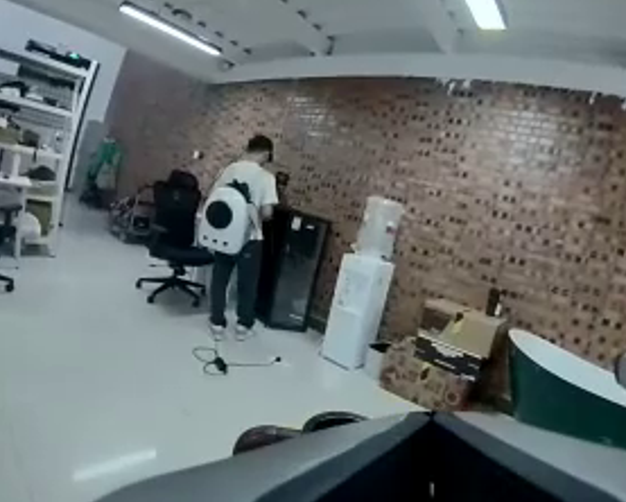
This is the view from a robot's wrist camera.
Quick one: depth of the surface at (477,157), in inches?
89.3 in

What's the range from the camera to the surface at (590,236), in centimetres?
168.9 cm

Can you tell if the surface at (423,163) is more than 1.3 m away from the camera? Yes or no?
Yes

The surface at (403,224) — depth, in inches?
105.1 in

